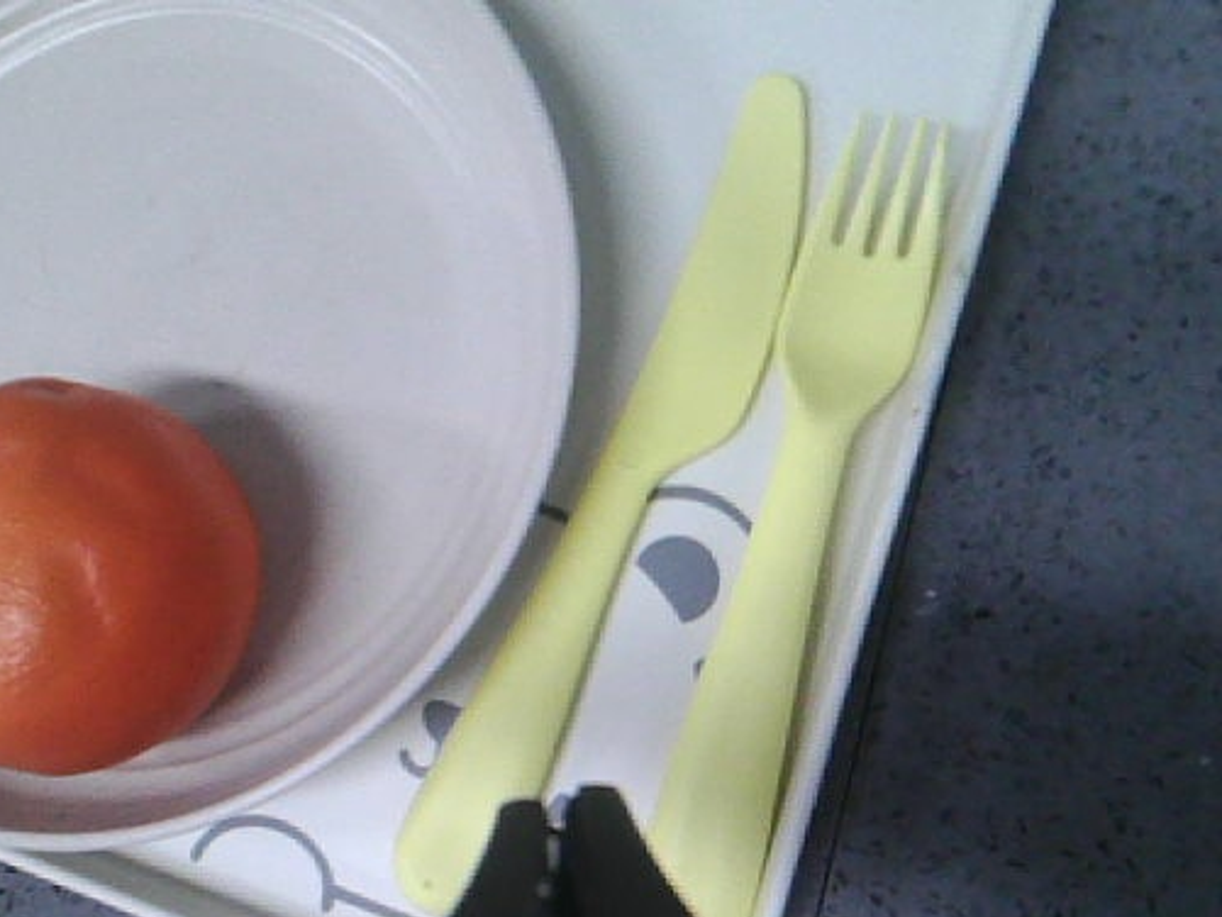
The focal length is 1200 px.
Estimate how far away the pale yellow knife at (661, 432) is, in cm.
23.1
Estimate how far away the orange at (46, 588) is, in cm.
21.0
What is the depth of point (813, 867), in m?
0.224
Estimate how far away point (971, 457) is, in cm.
22.8
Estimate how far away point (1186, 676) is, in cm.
21.6
